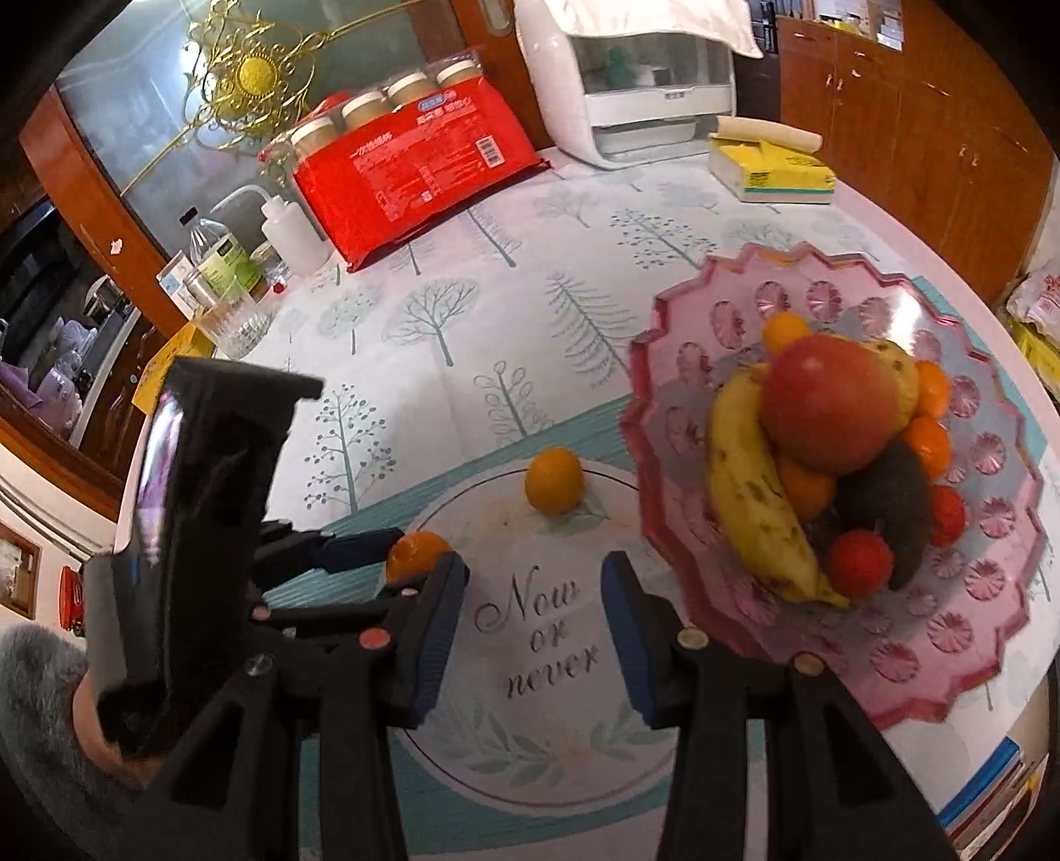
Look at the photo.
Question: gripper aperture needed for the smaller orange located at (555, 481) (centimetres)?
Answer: Around 3.2 cm across.

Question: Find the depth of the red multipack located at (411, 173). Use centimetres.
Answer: It's roughly 36.7 cm from the lens.

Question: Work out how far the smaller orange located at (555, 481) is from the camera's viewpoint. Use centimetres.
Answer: Somewhere near 20.8 cm.

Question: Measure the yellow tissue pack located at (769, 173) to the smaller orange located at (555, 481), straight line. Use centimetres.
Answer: I'd say 41.0 cm.

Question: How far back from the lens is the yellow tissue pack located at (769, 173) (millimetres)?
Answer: The camera is 299 mm from the yellow tissue pack located at (769, 173).

